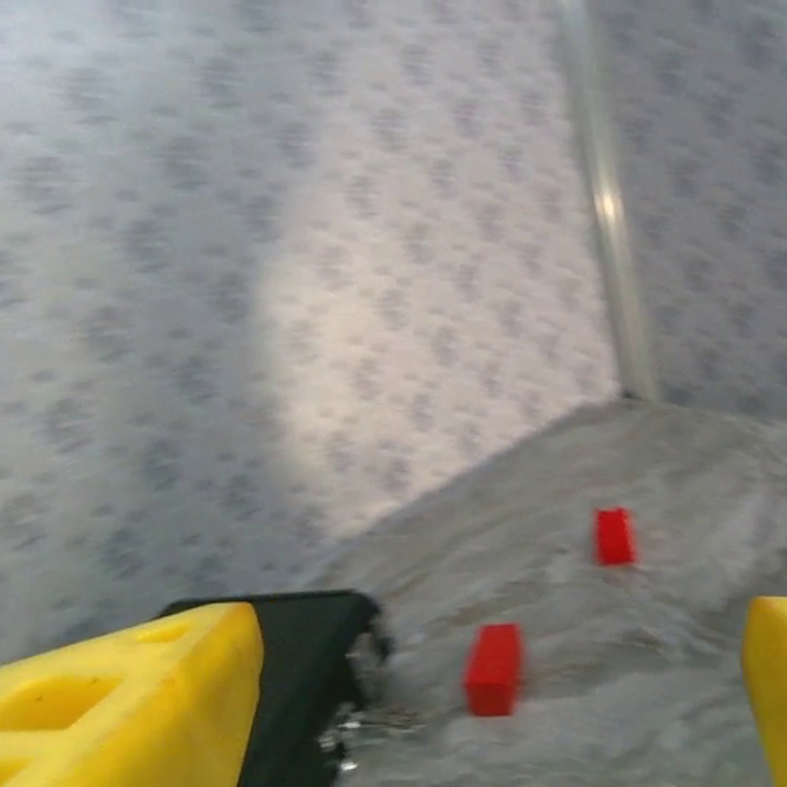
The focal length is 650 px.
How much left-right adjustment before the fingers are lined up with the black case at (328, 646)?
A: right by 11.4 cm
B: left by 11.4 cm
B: left by 11.4 cm
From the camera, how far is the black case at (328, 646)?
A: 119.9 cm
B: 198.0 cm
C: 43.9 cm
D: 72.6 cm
C: 43.9 cm
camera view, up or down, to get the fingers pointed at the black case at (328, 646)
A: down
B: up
A: down
